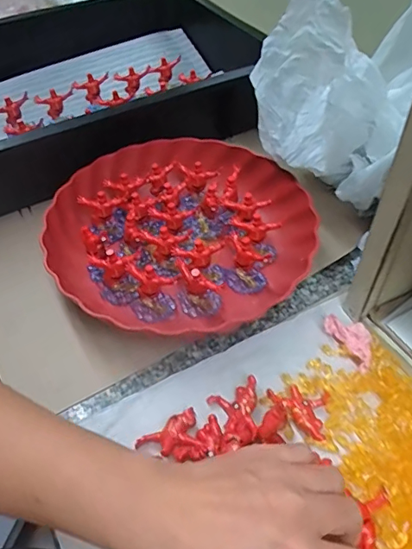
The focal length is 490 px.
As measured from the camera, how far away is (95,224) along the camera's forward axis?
18.63 inches

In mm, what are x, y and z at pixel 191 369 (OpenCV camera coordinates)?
(-12, 75, 395)

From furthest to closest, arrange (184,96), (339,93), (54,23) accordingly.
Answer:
(54,23)
(184,96)
(339,93)

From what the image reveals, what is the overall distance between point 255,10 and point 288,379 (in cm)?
80.8

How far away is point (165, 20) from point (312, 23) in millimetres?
399

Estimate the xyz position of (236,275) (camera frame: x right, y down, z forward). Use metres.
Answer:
(0.027, 0.001, 0.446)

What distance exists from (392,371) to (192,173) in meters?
0.257

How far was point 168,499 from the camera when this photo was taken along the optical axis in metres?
0.249

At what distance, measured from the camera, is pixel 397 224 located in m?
0.333

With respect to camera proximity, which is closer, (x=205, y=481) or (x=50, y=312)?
(x=205, y=481)

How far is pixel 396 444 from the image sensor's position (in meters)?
0.359

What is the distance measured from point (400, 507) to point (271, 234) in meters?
0.245

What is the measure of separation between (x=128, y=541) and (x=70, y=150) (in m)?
0.356

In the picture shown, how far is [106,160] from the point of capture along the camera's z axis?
49.5 centimetres

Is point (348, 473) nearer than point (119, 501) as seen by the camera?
No

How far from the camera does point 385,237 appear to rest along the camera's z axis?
0.346 m

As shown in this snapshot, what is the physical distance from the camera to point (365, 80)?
1.315 feet

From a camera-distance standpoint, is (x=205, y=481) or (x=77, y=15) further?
(x=77, y=15)

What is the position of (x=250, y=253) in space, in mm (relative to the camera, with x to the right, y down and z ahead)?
(38, -19, 420)

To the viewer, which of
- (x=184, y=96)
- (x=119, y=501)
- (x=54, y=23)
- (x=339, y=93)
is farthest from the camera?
(x=54, y=23)

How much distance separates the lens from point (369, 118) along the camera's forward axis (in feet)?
1.397

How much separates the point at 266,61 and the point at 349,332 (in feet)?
0.856

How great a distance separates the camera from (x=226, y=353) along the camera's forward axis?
404mm
